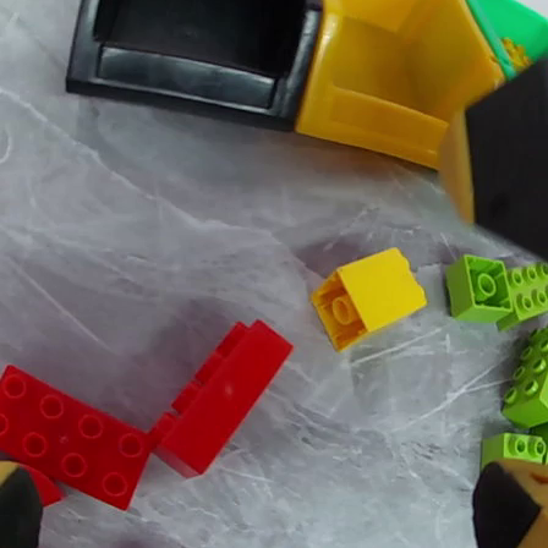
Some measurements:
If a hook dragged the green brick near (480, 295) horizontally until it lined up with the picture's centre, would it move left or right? left
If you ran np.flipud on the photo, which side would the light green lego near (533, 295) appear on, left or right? right
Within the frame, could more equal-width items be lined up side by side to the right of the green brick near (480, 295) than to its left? no
